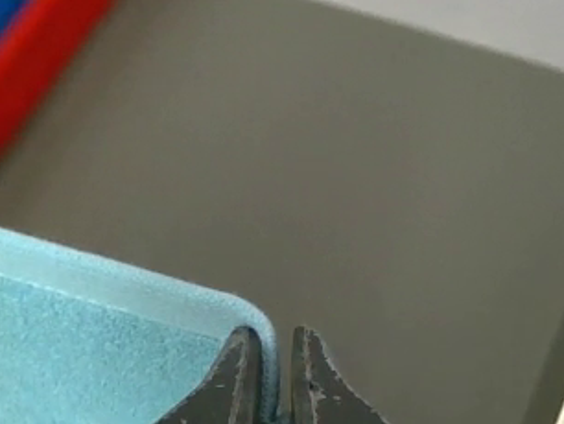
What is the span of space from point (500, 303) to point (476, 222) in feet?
0.207

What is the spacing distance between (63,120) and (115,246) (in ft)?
0.438

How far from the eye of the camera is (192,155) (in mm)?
587

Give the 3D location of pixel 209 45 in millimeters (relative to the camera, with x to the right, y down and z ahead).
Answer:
(-62, -143, 632)

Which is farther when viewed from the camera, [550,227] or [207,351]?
[550,227]

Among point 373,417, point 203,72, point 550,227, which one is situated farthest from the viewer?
point 203,72

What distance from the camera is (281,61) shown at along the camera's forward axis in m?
0.612

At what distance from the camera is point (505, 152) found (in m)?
0.541

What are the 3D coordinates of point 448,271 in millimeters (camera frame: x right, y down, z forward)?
(119, 43, 509)

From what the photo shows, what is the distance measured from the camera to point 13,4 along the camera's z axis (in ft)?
2.128

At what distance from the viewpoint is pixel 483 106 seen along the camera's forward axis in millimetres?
561

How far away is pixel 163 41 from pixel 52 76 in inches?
3.98

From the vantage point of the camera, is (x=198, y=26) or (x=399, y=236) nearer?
(x=399, y=236)

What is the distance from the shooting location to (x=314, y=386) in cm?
10.7

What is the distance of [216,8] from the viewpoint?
0.648 meters

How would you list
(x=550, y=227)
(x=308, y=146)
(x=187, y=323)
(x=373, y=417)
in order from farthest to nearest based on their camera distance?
1. (x=308, y=146)
2. (x=550, y=227)
3. (x=187, y=323)
4. (x=373, y=417)

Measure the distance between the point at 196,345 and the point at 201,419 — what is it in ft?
0.241

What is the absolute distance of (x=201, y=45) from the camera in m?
0.634

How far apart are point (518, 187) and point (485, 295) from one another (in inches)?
3.48

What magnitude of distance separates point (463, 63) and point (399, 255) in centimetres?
17.2

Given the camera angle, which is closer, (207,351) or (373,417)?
(373,417)

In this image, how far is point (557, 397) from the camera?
1.510 ft

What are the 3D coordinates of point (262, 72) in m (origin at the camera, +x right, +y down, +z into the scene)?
(-0.016, -0.116, 0.610)
